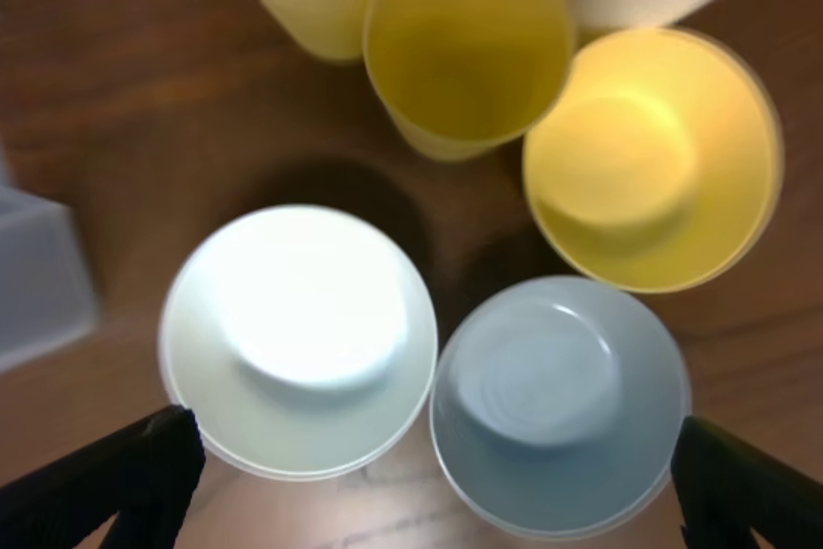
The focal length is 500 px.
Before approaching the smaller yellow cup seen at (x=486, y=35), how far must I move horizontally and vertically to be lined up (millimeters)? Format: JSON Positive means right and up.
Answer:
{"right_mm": 22, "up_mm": 75}
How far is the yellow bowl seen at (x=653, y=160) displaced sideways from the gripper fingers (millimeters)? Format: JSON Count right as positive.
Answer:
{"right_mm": 119}
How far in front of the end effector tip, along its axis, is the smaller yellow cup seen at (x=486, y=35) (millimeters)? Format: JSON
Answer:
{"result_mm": 145}
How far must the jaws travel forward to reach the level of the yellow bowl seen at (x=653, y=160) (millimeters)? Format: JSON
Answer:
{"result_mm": 196}
